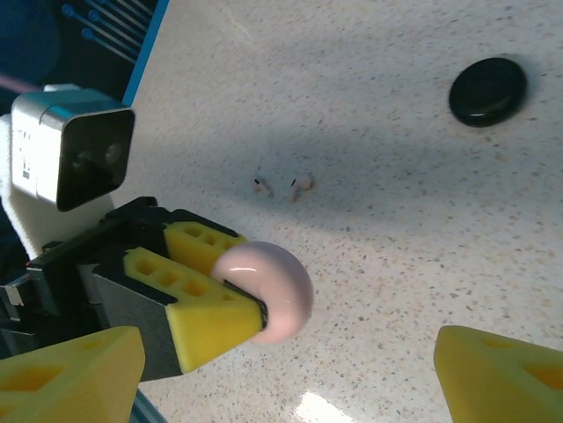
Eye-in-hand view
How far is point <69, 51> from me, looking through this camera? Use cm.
Approximately 62.8 centimeters.
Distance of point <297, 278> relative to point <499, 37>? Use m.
Approximately 0.250 meters.
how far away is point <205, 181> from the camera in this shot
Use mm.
Approximately 442 millimeters.
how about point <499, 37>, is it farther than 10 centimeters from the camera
Yep.
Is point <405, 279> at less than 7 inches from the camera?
Nope.
